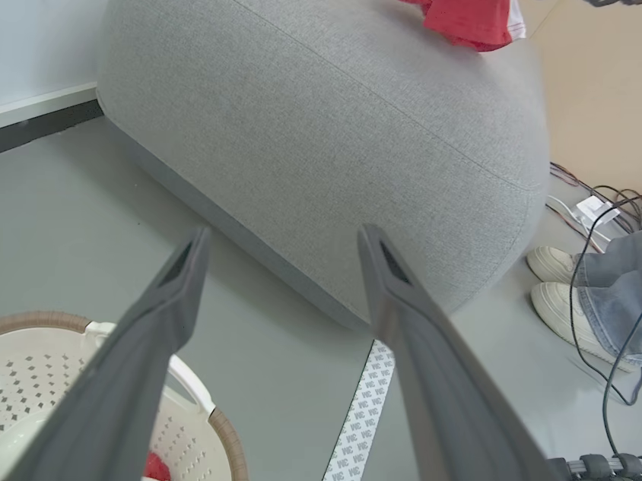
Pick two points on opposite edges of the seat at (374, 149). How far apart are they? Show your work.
Actual size ≈ 53.8 cm
Edge pixels: (108, 2), (532, 236)
Size in pixels = √((532 − 108)² + (236 − 2)²) = 484 px
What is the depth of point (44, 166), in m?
0.538
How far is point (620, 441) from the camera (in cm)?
56.1
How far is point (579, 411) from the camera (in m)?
0.579
